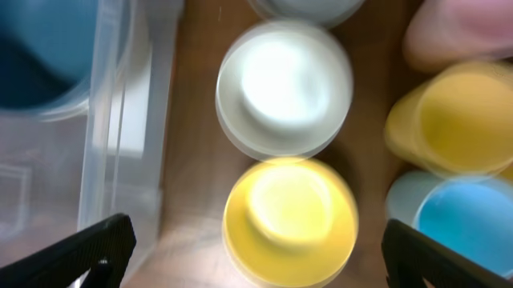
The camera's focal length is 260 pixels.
**Question:** In photo terms, if a rope tied to the light blue cup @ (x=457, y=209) is pulled leftwards, does the light blue cup move toward the centre or away from the centre?
**Answer:** toward the centre

**Question:** Would cropping away the left half of the photo leave the light blue cup in it?
**Answer:** yes

